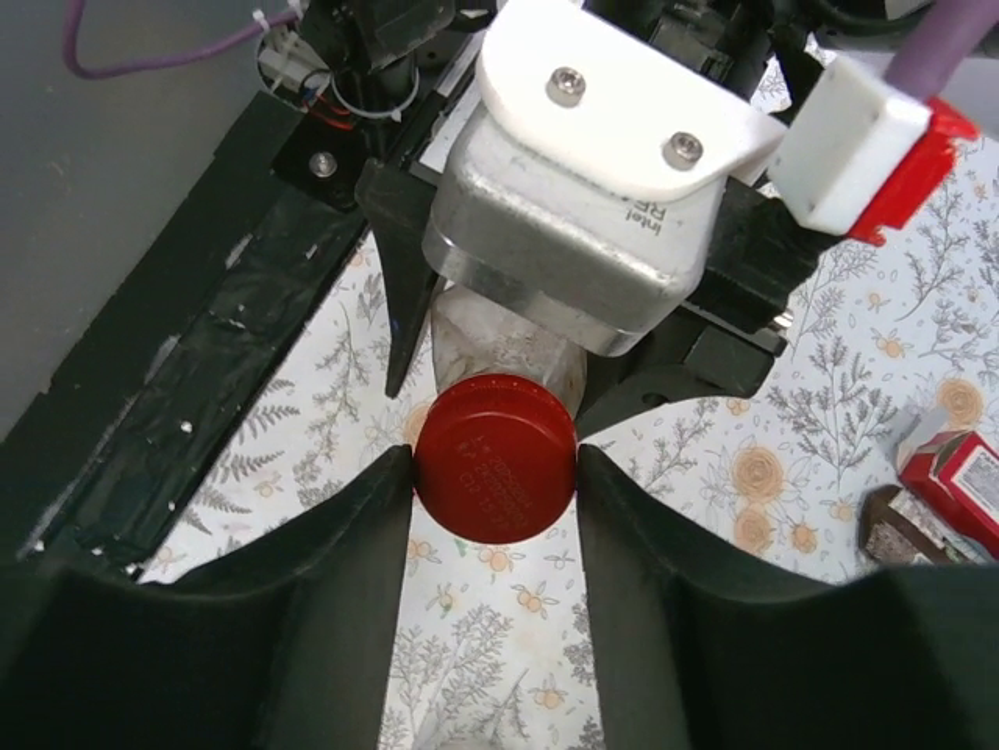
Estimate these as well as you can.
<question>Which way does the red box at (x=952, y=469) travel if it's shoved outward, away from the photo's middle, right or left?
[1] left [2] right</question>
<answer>[2]</answer>
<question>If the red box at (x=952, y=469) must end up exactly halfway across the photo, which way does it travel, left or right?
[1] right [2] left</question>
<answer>[2]</answer>
